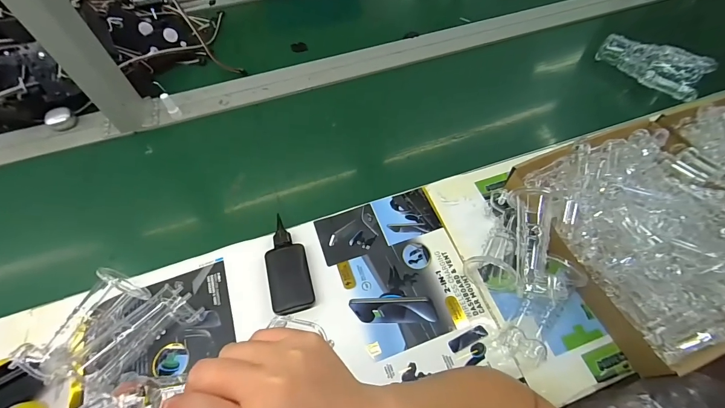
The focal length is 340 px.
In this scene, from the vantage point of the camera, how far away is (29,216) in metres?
0.62

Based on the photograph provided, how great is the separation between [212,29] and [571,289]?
2.919 ft

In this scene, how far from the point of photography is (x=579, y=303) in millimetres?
445

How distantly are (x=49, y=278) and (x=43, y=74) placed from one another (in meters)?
0.37

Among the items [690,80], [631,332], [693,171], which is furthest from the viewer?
[690,80]

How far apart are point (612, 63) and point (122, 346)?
99.2 cm

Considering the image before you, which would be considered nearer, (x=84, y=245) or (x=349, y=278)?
(x=349, y=278)

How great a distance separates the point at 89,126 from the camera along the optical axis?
0.67 meters

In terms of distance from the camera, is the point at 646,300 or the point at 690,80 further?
the point at 690,80

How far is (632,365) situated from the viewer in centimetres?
40.2

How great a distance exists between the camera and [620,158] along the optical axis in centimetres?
50.4

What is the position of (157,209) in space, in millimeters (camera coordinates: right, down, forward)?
(-401, 11, 675)

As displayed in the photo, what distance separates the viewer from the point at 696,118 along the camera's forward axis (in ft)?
1.88

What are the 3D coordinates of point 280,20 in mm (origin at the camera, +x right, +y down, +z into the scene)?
(-221, -496, 921)

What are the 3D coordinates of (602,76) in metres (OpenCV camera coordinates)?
(0.527, -0.280, 0.734)

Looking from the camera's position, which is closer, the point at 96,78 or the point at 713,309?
the point at 713,309

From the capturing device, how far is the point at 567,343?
1.385ft

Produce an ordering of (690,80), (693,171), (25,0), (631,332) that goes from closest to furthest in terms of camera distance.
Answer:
(631,332), (25,0), (693,171), (690,80)

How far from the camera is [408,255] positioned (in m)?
0.49

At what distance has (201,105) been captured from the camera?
2.217 feet

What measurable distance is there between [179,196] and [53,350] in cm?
33.2

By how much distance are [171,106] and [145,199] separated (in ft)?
0.61

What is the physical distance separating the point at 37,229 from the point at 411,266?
66.9cm
